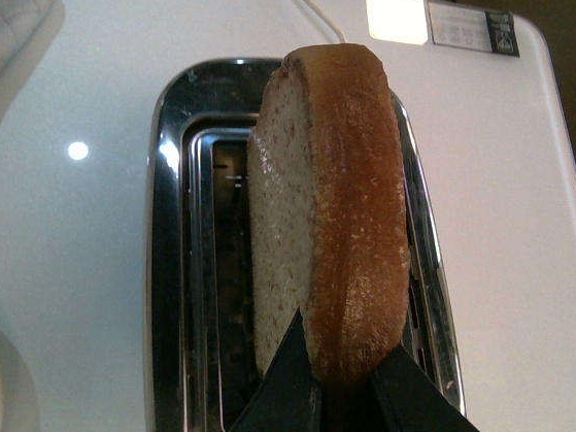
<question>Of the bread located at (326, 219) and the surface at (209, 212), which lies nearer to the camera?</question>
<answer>Pretty sure it's the bread located at (326, 219).</answer>
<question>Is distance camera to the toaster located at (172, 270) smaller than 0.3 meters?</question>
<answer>Yes</answer>
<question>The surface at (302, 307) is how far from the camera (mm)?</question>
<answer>76 millimeters, roughly.</answer>
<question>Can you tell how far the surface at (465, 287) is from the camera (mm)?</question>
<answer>Estimated at 435 millimeters.</answer>
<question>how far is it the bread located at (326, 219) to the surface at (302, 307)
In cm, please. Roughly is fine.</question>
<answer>Looks like 2 centimeters.</answer>
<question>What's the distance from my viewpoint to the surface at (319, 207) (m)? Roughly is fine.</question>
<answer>0.07 meters from the camera.</answer>
